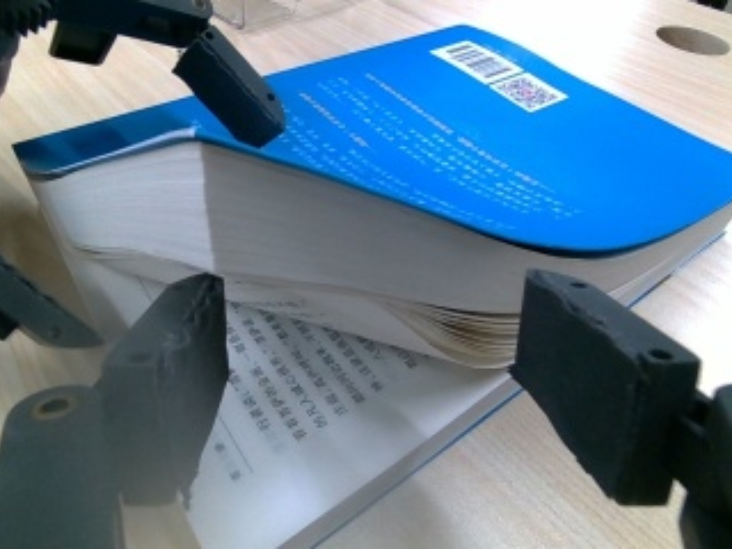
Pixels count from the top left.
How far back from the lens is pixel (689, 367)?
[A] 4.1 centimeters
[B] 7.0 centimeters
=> [B]
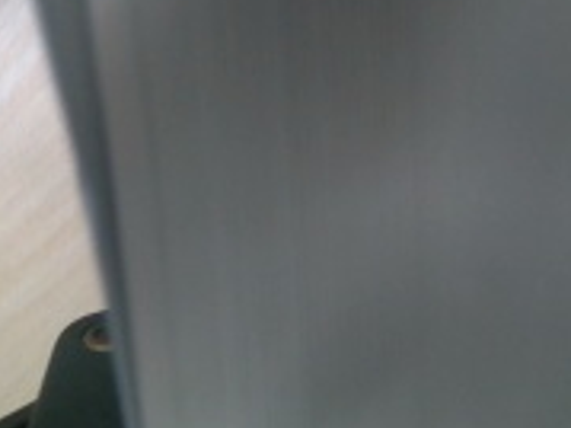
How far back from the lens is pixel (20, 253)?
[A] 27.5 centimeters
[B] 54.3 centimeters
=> [A]
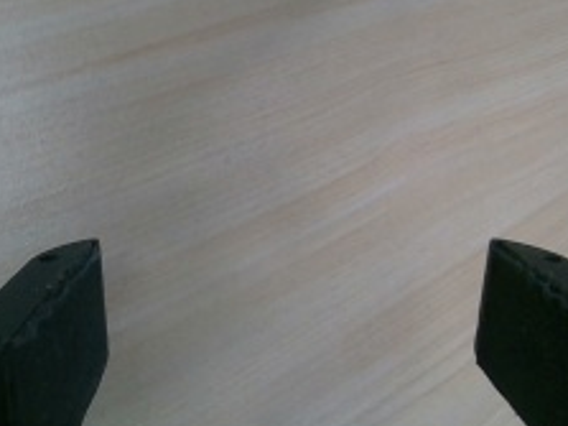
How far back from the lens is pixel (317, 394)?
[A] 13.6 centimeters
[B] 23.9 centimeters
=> [A]
